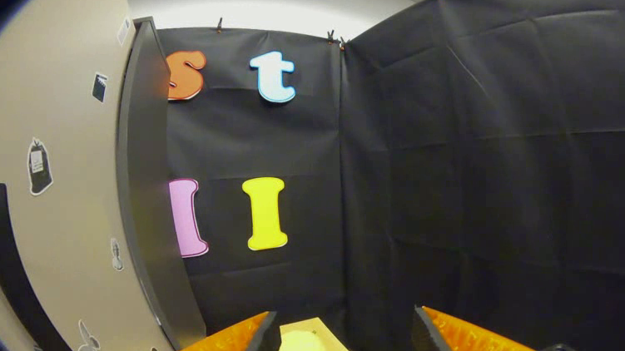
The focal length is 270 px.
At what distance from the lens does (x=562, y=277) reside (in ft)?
1.198

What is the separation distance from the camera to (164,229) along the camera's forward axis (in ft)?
1.609

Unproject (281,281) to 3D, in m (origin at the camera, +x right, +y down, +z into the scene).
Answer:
(-0.130, 0.469, 0.970)

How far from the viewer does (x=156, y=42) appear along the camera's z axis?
415 mm

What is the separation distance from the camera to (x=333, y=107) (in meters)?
1.133

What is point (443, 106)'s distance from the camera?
0.701 m

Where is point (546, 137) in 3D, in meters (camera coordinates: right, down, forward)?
(0.533, -0.114, 0.436)

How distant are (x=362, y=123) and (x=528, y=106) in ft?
2.136

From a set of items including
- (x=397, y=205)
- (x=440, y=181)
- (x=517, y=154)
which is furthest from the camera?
(x=397, y=205)

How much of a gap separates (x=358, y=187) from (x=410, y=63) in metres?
0.577

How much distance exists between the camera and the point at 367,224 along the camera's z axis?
3.289 ft

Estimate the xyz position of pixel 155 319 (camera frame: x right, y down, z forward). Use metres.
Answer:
(-0.264, 0.253, 0.315)

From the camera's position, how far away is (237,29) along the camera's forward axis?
985 mm

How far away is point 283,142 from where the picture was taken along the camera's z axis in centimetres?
102.6

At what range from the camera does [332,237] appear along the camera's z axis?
1.074m

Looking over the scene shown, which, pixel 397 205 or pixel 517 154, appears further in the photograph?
pixel 397 205

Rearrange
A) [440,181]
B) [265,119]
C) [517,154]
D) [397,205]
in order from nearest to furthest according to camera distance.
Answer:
[517,154] → [440,181] → [397,205] → [265,119]

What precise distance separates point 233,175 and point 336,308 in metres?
0.785

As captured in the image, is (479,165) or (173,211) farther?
(173,211)

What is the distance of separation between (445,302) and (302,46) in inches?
50.74

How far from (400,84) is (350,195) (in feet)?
1.776

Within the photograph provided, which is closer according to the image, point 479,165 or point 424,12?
point 479,165

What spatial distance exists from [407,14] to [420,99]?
0.420 metres
